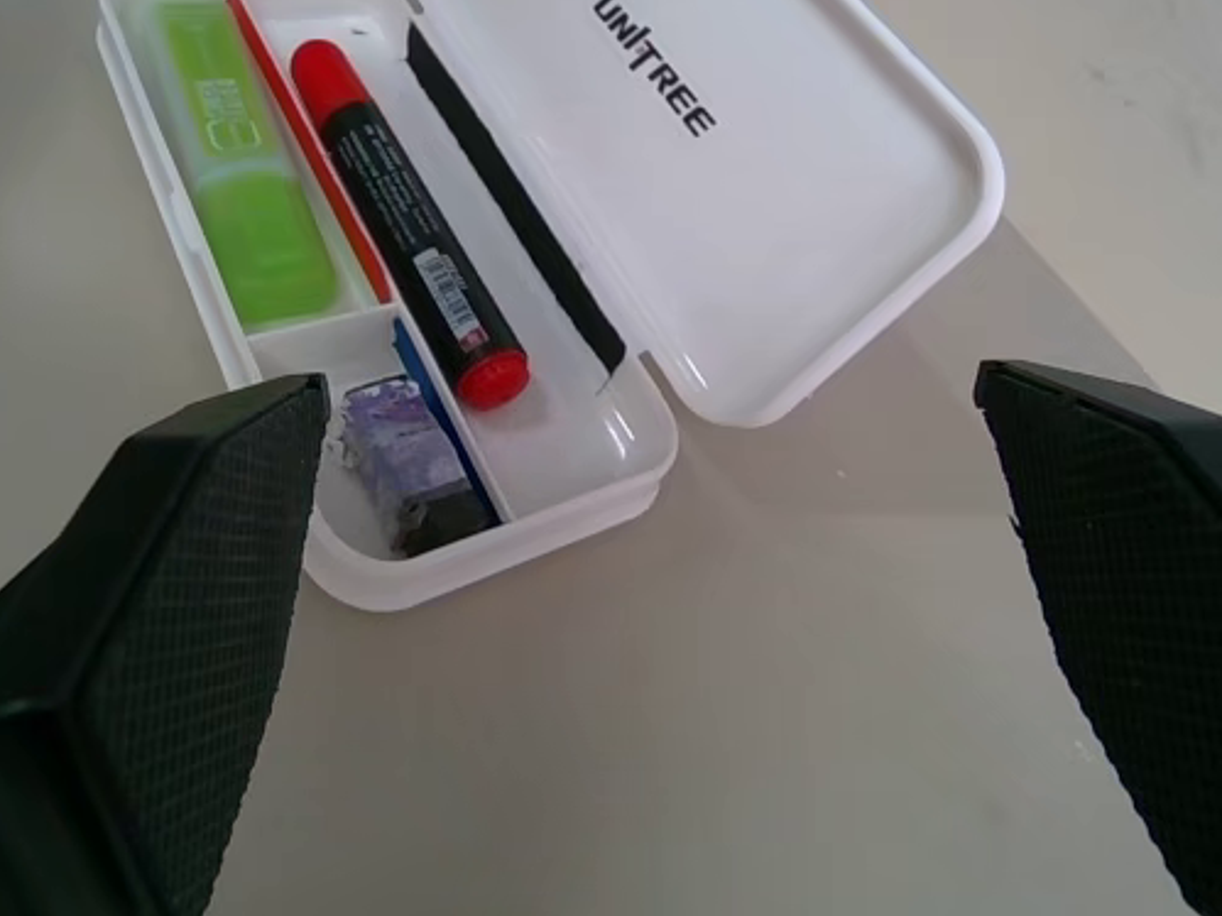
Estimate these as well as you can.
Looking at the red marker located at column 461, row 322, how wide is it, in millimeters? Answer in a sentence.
Measured across, the red marker located at column 461, row 322 comes to 18 millimeters.
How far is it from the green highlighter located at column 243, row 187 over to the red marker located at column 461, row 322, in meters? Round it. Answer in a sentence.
In the real scene, the green highlighter located at column 243, row 187 and the red marker located at column 461, row 322 are separated by 0.07 meters, point to point.
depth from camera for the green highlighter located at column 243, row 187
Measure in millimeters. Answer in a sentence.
The depth of the green highlighter located at column 243, row 187 is 249 millimeters.
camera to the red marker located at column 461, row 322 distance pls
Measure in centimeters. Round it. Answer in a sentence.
The red marker located at column 461, row 322 is at a depth of 24 centimeters.
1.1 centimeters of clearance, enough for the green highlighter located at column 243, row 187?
no
